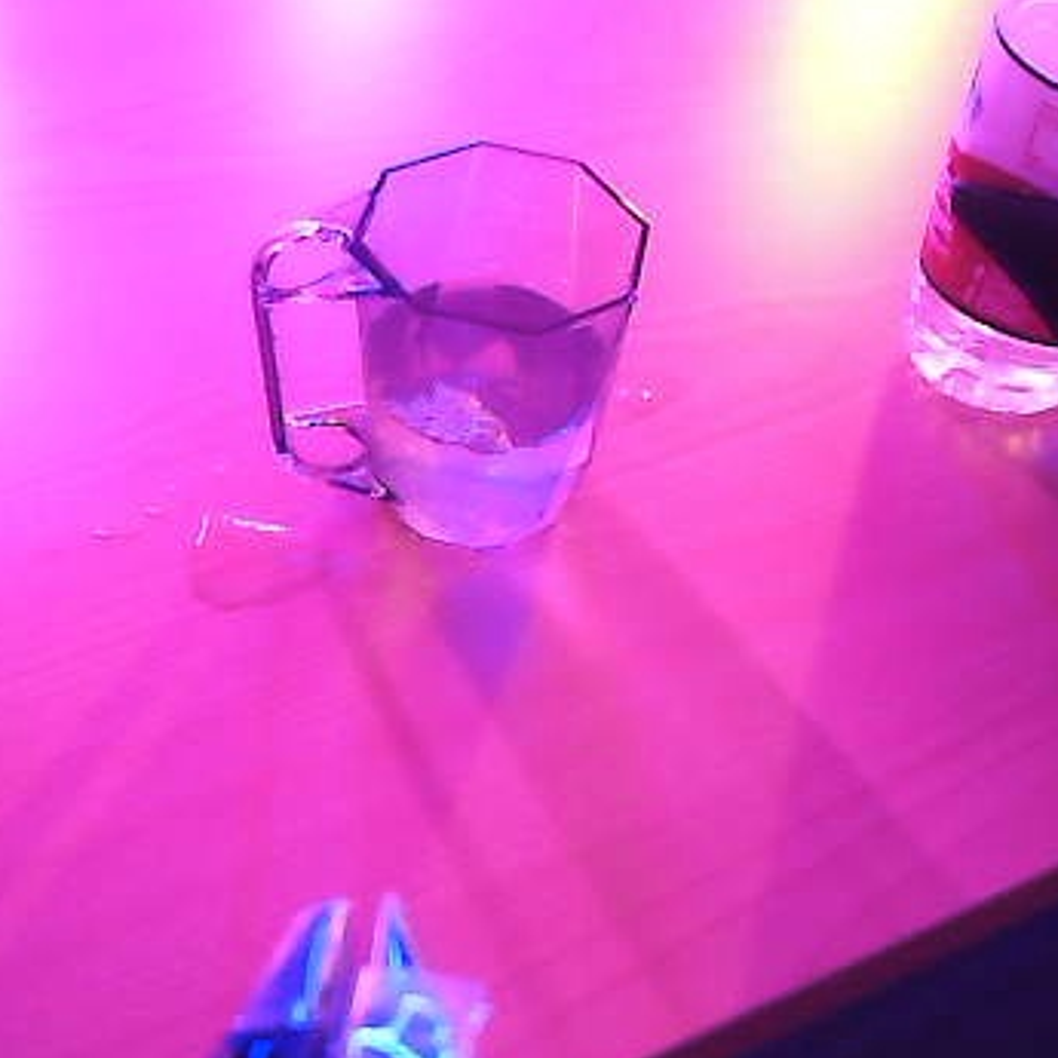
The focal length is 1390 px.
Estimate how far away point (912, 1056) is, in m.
1.16
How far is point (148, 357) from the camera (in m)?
0.47
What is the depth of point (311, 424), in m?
0.44
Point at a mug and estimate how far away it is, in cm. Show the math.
Position in the image: (486, 265)
Edges: (383, 499), (484, 142)
Span in the image = sqrt((484 - 383)**2 + (499 - 142)**2) = 371 px
Actual span ~ 11.1 cm
Distance from the camera = focal length * actual span / span in the image = 1390 * 11.1 / 371 = 41.6 cm
